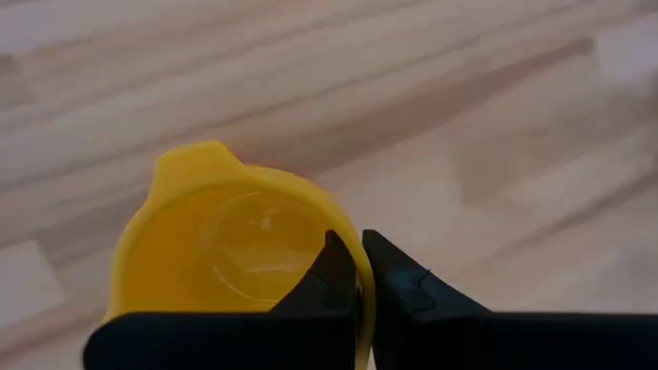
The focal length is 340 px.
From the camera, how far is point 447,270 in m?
0.265

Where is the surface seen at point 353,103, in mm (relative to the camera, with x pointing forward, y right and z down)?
(232, 17, -55)

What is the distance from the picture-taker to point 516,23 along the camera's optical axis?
0.258 meters

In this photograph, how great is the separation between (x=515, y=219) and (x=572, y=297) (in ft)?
0.335

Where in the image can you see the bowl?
(267,240)

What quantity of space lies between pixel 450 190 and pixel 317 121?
0.114 metres

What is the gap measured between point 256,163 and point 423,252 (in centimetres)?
14.0

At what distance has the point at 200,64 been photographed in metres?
0.205

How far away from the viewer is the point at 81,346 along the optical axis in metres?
0.203

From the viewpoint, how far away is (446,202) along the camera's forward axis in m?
0.258

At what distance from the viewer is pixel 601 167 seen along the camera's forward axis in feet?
0.969

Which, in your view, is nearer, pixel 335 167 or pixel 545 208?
pixel 335 167

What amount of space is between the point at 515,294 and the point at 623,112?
0.186 metres

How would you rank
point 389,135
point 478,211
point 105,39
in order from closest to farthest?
point 105,39 < point 389,135 < point 478,211

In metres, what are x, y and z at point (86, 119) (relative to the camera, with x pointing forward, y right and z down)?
(0.192, -0.137, -0.037)

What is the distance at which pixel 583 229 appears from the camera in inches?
11.70

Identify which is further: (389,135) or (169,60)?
(389,135)

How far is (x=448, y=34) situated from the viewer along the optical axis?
9.63 inches
